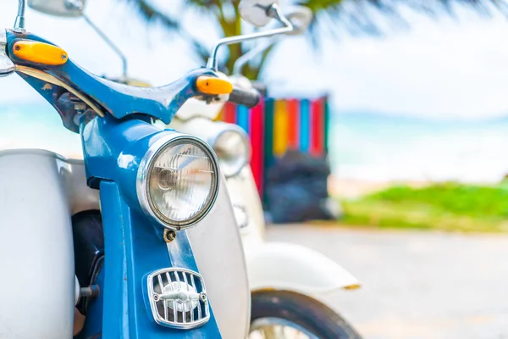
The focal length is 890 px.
Prompt: 0.3 meters wide hole, the chrome headlight rim near x=149, y=169 pass or not
Response: yes

Prompt: In terms of distance to the camera, which is greater: the round headlight lens near x=182, y=182 or the black handlebar grip near x=245, y=97?
Response: the black handlebar grip

